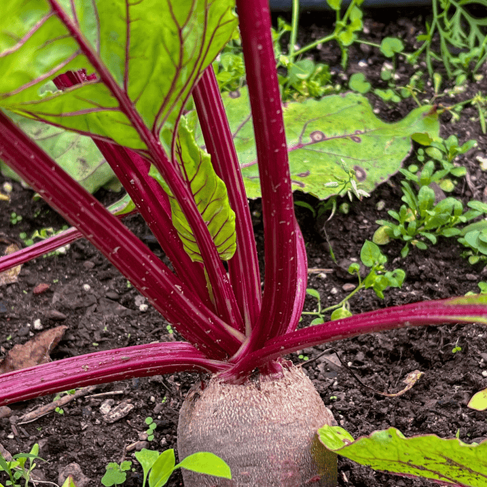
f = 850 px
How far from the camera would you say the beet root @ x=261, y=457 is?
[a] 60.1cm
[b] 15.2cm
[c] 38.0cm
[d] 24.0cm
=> [c]
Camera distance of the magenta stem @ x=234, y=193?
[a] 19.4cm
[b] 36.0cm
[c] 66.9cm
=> [b]
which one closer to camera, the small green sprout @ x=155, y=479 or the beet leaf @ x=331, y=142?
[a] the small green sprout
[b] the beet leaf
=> [a]
